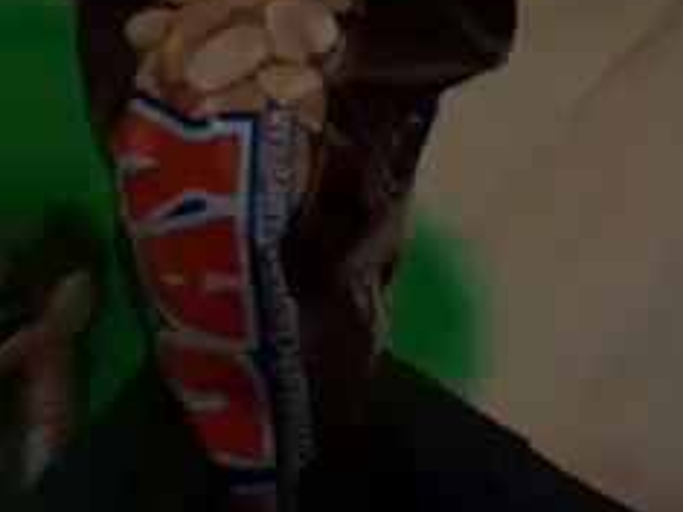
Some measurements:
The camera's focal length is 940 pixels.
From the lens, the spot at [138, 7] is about 8 cm away.
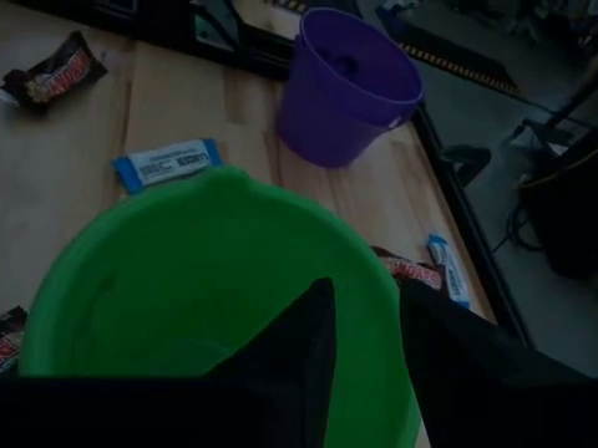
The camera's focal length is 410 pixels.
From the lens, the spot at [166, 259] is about 22 cm away.
